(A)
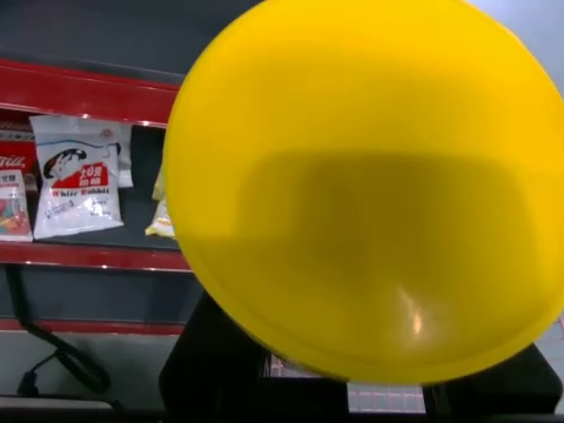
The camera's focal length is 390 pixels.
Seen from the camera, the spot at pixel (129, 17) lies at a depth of 15 inches.
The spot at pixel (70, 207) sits 27 inches from the camera.
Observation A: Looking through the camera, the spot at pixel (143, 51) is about 14 inches away.
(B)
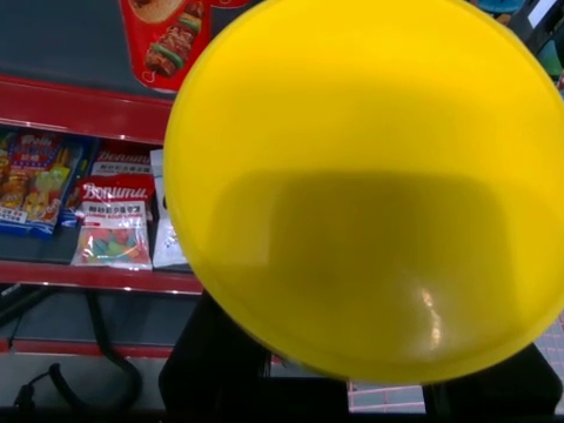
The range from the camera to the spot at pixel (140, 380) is 40 inches.
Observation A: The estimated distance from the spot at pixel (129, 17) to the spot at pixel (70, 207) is 17 inches.
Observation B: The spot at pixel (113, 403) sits 40 inches from the camera.
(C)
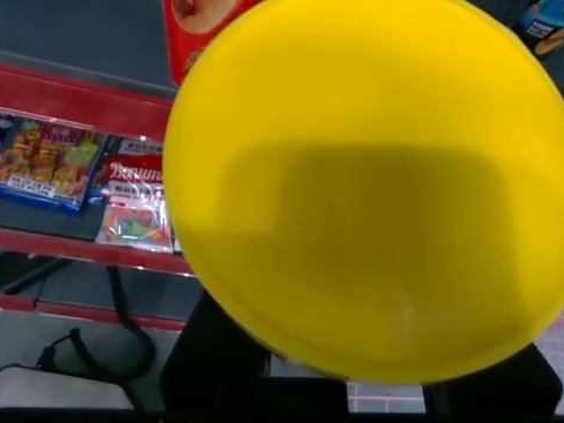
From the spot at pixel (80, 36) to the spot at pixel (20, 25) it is 2 inches.
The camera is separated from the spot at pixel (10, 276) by 39 inches.
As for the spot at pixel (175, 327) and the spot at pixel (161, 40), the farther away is the spot at pixel (175, 327).
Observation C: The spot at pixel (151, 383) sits 42 inches from the camera.
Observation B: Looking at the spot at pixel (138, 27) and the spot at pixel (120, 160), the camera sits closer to the spot at pixel (138, 27).
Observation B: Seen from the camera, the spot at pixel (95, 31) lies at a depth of 15 inches.
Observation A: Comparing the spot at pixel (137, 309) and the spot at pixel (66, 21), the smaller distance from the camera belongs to the spot at pixel (66, 21).
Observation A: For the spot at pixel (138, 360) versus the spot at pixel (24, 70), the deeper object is the spot at pixel (138, 360).
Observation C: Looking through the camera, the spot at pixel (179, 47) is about 11 inches away.
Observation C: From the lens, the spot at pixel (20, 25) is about 13 inches away.
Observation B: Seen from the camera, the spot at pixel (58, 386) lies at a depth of 39 inches.
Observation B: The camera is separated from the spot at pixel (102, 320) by 40 inches.
